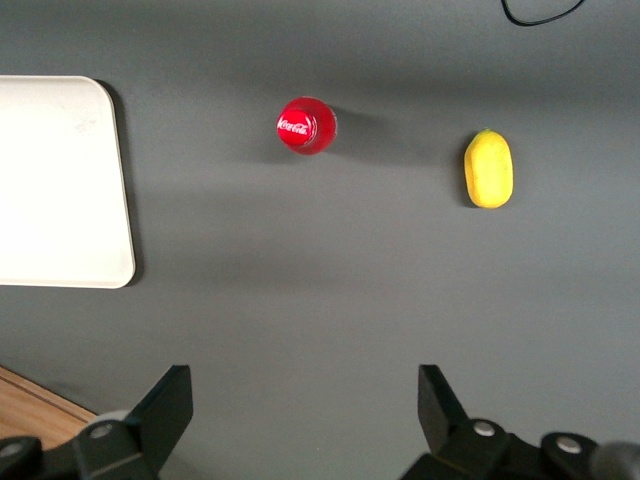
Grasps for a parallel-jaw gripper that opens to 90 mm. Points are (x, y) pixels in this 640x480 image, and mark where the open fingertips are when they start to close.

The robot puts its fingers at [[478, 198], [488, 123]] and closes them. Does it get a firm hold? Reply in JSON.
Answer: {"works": false, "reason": "finger_hits_object"}

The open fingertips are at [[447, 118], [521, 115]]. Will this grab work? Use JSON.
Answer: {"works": false, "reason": "misses"}

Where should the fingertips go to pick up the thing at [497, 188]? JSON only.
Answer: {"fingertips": [[474, 208], [504, 132]]}

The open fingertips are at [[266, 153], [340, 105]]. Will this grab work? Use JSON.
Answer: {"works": true}

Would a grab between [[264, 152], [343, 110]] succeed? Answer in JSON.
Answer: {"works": true}

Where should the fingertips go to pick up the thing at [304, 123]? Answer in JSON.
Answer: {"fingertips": [[304, 94], [309, 163]]}

